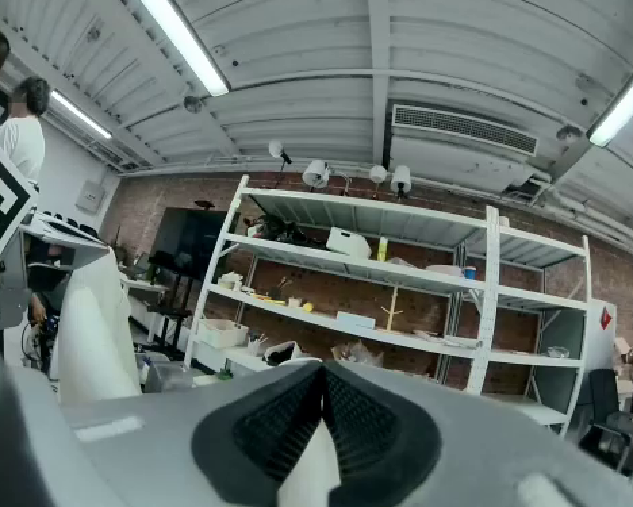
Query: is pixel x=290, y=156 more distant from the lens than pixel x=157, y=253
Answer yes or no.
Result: yes
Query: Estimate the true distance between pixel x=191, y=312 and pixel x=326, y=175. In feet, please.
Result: I'd say 6.0ft.
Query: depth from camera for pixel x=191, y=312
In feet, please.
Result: Pixel x=191, y=312 sits about 6.1ft away.
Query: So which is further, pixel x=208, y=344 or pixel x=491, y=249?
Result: The farther one is pixel x=208, y=344.
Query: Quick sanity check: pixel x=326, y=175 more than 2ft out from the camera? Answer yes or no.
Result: yes
